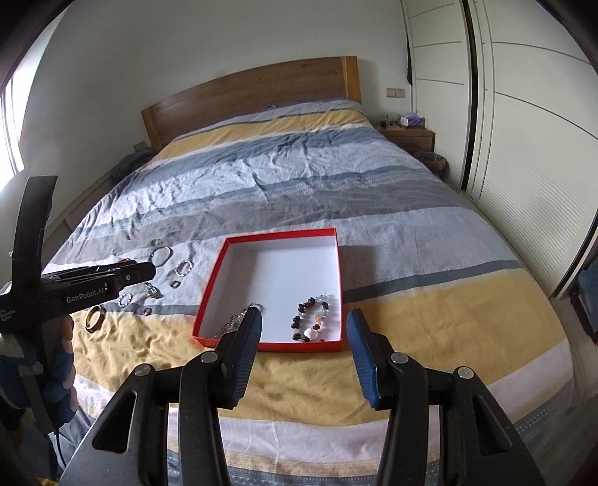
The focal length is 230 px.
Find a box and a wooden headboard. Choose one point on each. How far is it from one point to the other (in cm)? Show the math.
Box: pixel (277, 270), depth ≈ 39.2 cm
Wooden headboard: pixel (247, 92), depth ≈ 142.0 cm
Gap across the image ≈ 134.2 cm
Depth gap = 142.0 - 39.2 = 102.8 cm
Total distance = sqrt(gap across the image^2 + depth gap^2) = sqrt(134.2^2 + 102.8^2) = 169.0 cm
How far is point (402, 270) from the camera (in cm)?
34.5
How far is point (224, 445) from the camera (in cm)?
18.7
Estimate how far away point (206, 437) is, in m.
0.04
